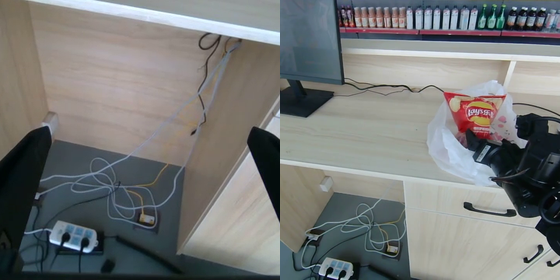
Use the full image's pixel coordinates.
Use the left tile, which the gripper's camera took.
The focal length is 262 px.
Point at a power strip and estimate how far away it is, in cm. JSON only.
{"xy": [75, 233], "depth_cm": 105.6}
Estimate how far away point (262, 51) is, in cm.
60.6
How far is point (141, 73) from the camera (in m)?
1.02
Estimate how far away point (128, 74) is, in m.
1.04
